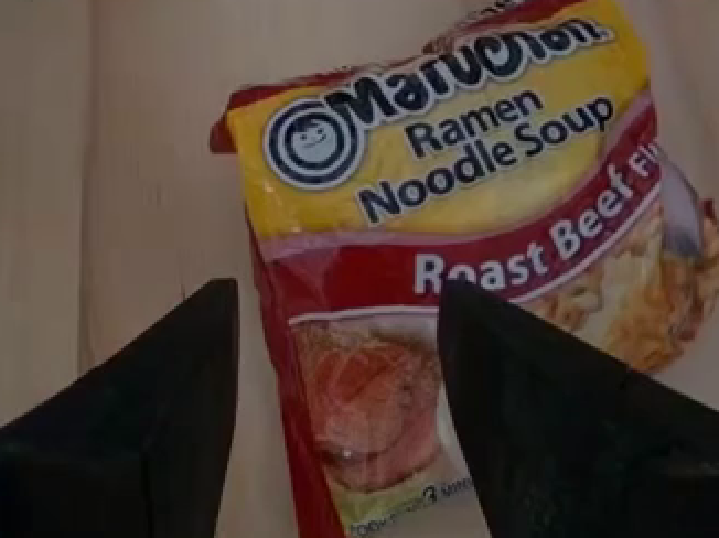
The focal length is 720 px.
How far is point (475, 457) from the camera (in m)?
0.091
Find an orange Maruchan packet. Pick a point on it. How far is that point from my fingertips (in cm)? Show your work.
Where the fingertips would meet: at (351, 318), depth ~ 11.0 cm
Orange Maruchan packet: at (453, 164), depth ~ 16.9 cm
Ahead = object depth - fingertip depth = 16.9 - 11.0 = 5.9 cm
Right of the fingertips ~ 3.0 cm
Down from the fingertips ~ -2.6 cm
Straight-line distance = sqrt(ahead**2 + right**2 + down**2) = sqrt(5.9**2 + 3.0**2 + (-2.6)**2) = 7.1 cm
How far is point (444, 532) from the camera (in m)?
0.184
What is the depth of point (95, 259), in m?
0.217
